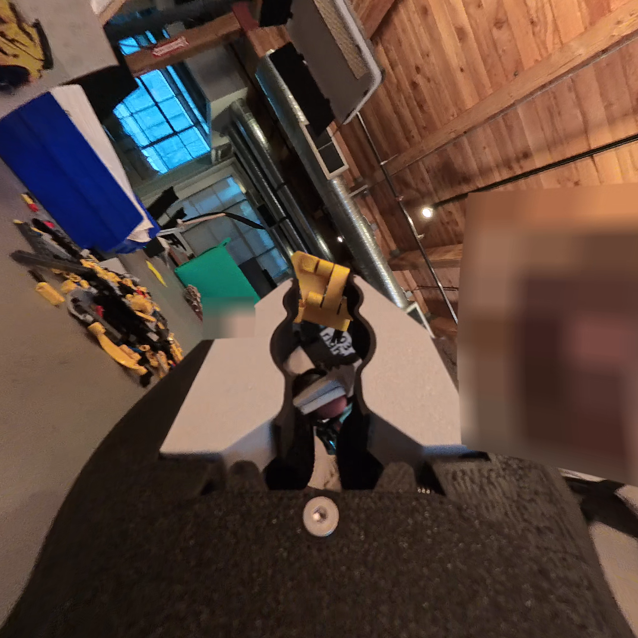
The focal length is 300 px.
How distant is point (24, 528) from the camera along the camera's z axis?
0.148 m

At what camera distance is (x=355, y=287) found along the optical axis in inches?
4.73

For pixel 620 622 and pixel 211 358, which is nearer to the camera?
pixel 620 622

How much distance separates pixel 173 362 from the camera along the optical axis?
0.493 metres

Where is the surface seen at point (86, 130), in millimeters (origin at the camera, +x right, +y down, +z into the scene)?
(-422, -345, 548)

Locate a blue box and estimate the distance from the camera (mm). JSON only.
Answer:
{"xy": [66, 170], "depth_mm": 426}

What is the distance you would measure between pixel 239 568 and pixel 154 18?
2.912 feet

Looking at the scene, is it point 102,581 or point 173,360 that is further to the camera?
point 173,360

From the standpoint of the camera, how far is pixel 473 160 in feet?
9.142

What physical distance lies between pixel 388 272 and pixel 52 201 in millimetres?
3970

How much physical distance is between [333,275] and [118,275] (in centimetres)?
39.4

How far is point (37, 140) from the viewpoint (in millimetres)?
410

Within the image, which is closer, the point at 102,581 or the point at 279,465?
the point at 102,581

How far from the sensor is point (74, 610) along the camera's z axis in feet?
0.141

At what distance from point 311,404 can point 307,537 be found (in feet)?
0.534

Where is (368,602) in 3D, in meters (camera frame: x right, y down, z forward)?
(0.007, 0.039, 0.042)

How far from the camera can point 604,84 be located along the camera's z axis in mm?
1778

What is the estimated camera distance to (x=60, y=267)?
0.327 meters
